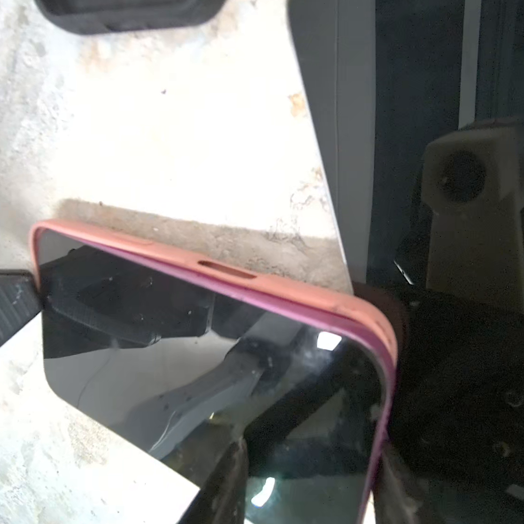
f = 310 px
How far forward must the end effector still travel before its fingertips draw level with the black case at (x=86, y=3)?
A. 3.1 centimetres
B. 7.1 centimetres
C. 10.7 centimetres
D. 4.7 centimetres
B
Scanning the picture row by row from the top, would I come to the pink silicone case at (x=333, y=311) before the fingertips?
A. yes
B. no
A
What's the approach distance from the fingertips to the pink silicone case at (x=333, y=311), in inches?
0.3 inches.
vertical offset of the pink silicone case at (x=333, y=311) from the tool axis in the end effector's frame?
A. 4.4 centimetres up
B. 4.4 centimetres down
A
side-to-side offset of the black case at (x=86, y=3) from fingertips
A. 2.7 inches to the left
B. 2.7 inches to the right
A
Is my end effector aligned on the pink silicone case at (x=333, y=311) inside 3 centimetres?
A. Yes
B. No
B
